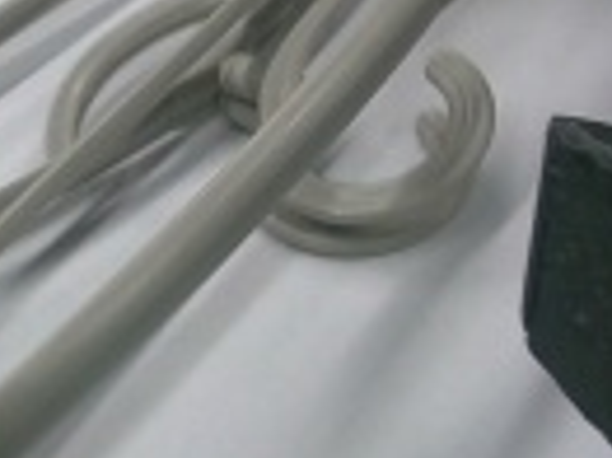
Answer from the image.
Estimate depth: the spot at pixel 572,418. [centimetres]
23.9 cm

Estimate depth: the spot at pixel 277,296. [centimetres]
27.3 cm

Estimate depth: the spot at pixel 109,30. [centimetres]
38.3 cm

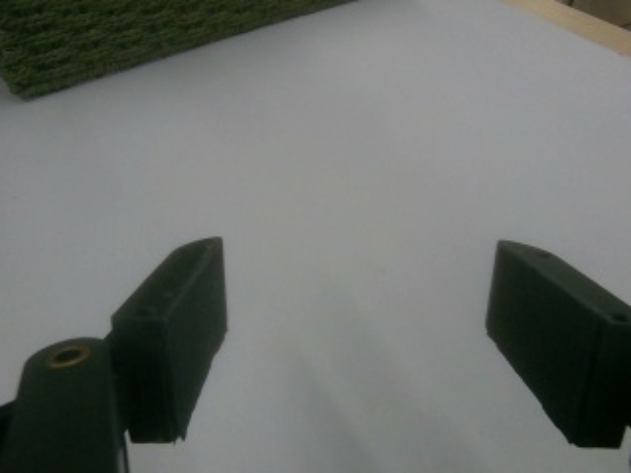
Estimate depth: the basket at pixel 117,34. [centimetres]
31.9 cm

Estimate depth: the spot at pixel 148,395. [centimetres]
6.7 cm

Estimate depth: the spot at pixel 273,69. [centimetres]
34.1 cm

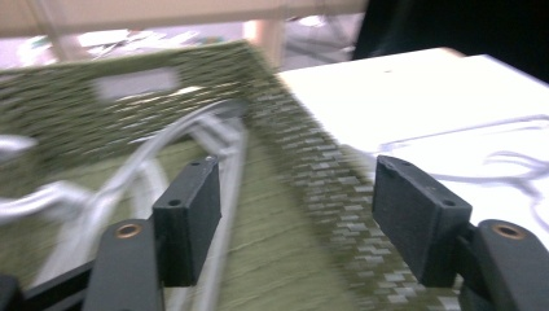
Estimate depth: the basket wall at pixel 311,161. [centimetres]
25.1 cm

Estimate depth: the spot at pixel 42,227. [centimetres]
26.7 cm

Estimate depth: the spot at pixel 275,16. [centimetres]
165.8 cm

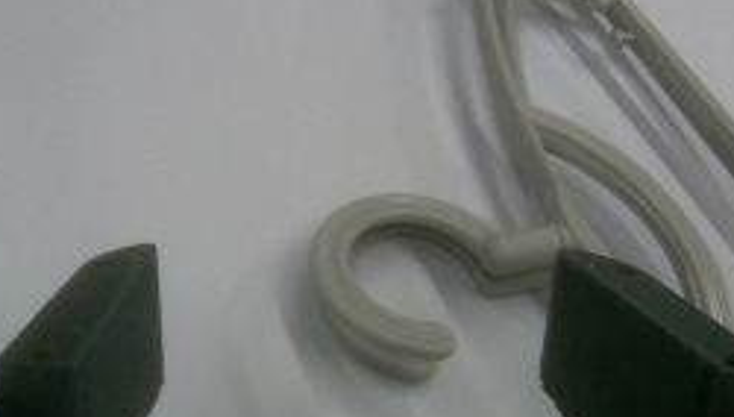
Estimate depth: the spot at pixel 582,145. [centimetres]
25.1 cm

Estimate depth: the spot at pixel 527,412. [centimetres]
19.4 cm

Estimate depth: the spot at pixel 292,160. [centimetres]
23.1 cm

